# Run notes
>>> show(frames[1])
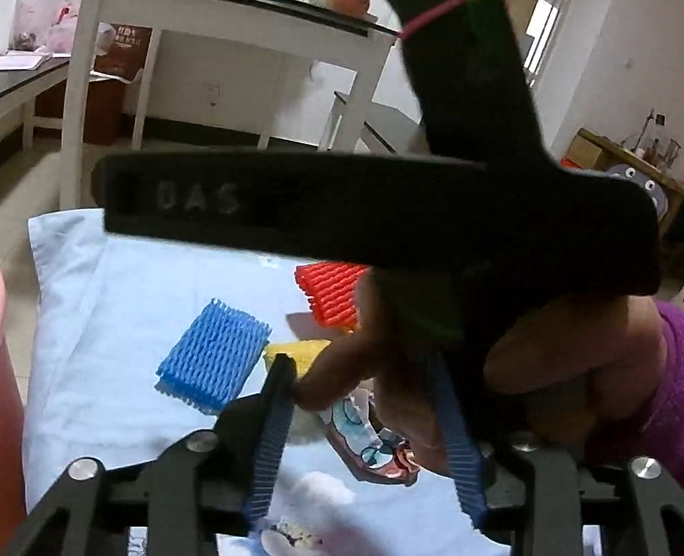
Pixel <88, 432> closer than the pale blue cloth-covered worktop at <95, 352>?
yes

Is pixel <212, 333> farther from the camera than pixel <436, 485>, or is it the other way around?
pixel <212, 333>

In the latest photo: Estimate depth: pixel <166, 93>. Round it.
about 167 cm

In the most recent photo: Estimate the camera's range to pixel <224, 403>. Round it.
about 25 cm

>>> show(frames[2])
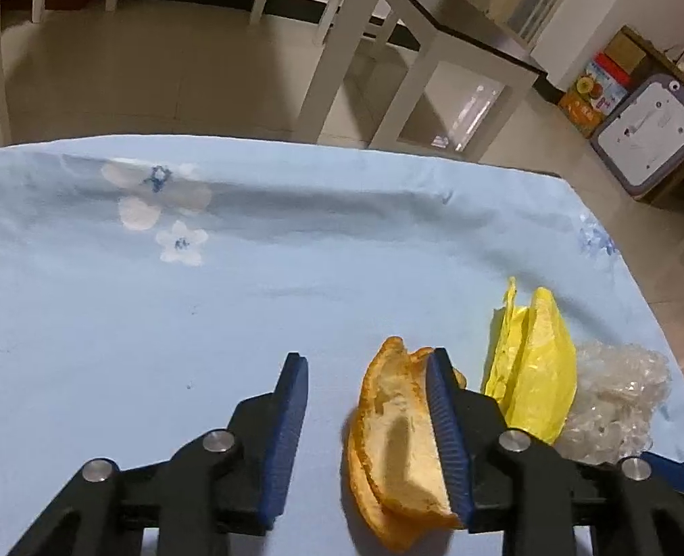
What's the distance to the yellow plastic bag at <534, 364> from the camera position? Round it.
about 17 cm

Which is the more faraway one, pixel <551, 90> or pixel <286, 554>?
pixel <551, 90>

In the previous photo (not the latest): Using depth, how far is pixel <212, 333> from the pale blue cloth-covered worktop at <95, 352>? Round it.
about 9 cm

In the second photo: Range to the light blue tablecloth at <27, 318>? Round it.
about 12 cm

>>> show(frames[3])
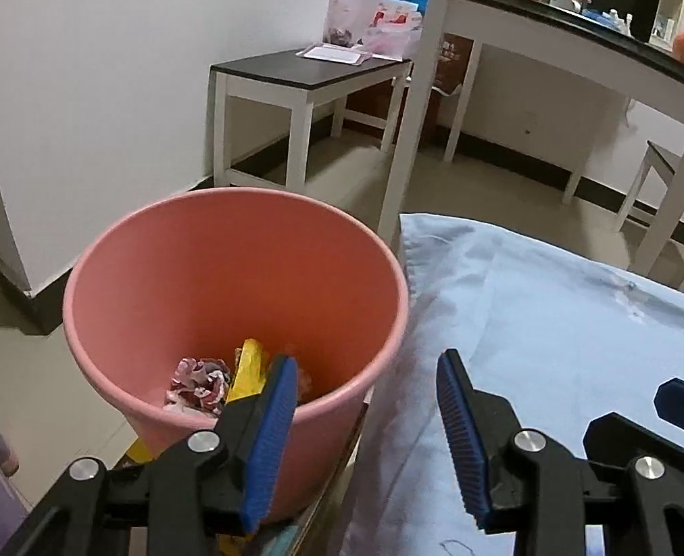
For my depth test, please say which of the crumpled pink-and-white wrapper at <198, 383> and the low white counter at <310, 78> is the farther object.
the low white counter

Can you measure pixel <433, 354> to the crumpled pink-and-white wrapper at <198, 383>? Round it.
about 23 cm

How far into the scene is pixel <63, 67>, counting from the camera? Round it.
about 58 cm

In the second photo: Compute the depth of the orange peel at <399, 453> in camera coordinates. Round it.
about 13 cm

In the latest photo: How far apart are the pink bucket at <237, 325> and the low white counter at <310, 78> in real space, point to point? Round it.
about 79 cm

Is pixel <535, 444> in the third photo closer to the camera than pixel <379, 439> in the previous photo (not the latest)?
yes

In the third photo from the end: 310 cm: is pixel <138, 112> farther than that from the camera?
no

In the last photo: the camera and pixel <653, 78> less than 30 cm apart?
no

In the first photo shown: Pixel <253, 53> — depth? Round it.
about 169 cm

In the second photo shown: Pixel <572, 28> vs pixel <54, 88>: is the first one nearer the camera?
no

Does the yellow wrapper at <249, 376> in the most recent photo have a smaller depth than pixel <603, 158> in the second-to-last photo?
yes

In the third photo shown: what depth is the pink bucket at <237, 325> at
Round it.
about 39 cm

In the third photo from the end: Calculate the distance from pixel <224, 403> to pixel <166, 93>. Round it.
about 186 cm

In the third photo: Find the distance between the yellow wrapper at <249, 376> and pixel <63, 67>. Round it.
about 68 cm

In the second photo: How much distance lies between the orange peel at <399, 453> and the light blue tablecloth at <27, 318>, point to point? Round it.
about 14 cm

